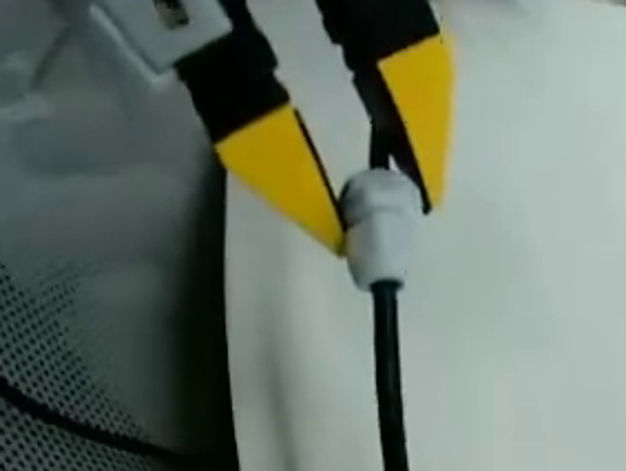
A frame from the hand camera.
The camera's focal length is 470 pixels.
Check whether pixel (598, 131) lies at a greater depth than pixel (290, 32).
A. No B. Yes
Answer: A. No
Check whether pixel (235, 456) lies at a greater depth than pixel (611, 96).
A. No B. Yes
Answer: A. No
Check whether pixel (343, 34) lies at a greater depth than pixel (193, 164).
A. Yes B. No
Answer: B. No
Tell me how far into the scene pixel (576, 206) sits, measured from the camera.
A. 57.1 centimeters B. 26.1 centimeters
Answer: B. 26.1 centimeters
